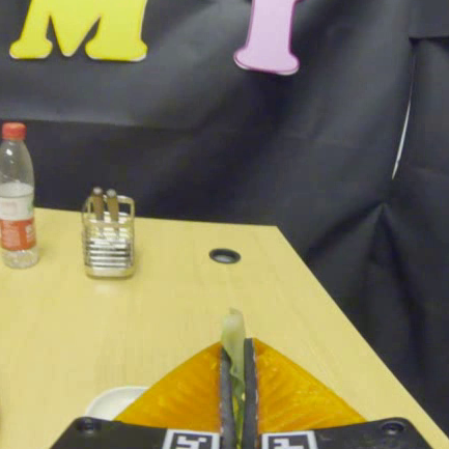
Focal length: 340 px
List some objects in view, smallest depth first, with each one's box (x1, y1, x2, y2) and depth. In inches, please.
1. white plate: [84, 386, 147, 420]; 8.5 in
2. metal utensil holder: [82, 195, 135, 278]; 17.6 in

